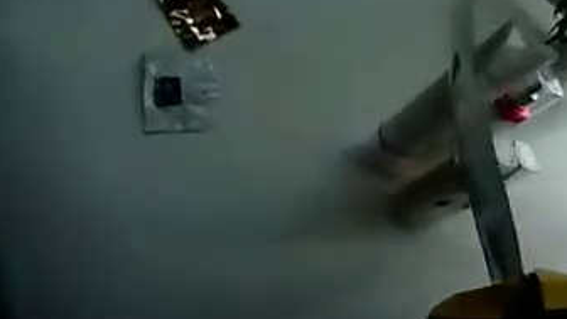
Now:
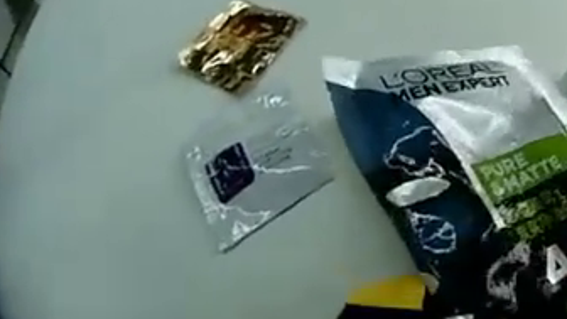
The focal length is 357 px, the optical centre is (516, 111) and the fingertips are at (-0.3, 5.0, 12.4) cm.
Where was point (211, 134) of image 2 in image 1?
[163, 59]
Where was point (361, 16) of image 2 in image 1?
[271, 44]
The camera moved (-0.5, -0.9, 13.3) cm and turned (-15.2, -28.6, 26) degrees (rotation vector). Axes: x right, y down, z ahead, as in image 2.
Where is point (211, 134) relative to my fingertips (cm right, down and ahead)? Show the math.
Match in image 1: (163, 59)
Lens distortion: too large to triangulate
Depth: about 12.7 cm
Right of the camera: about -15.0 cm
Down from the camera: about 1.1 cm
From the fingertips = (right, down, depth) - fingertips = (-15.0, 1.1, 12.7) - (-0.3, 5.0, 12.4) = (-14.7, -3.9, 0.3) cm
Between the fingers? no
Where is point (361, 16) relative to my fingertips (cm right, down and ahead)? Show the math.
Match in image 1: (271, 44)
Lens distortion: too large to triangulate
Depth: about 19.4 cm
Right of the camera: about -9.3 cm
Down from the camera: about -5.7 cm
From the fingertips = (right, down, depth) - fingertips = (-9.3, -5.7, 19.4) - (-0.3, 5.0, 12.4) = (-9.0, -10.7, 7.0) cm
Between the fingers? no
